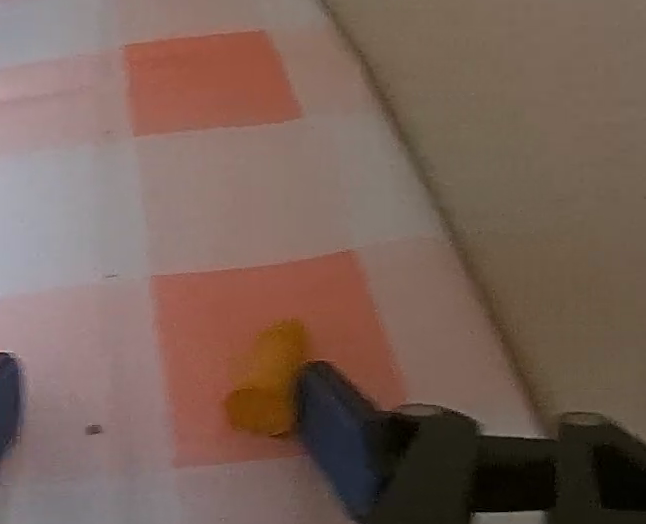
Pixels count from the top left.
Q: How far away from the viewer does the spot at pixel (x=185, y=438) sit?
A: 6.3 inches
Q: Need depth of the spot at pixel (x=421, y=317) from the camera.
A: 7.4 inches
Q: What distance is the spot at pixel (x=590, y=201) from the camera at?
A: 5.9 inches
